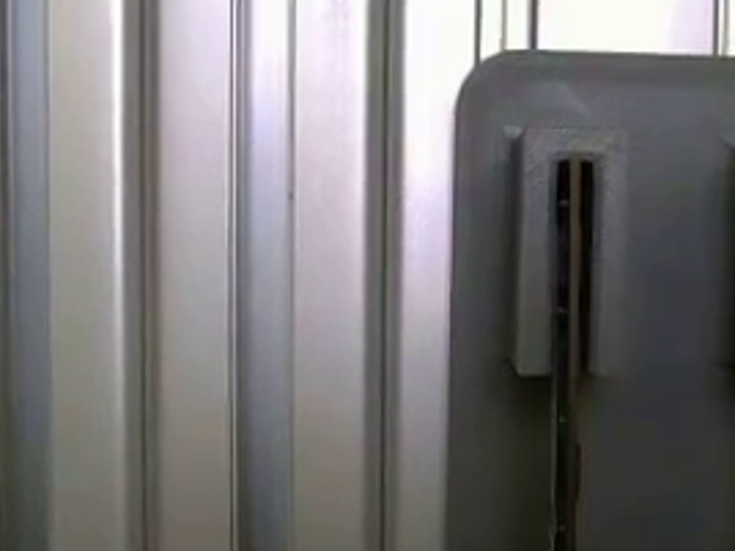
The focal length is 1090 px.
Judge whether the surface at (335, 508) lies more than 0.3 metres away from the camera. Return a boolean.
False
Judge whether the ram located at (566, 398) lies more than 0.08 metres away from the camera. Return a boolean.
True
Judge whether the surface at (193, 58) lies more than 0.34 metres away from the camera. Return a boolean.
False
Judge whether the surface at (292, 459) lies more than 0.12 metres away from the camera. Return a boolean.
True
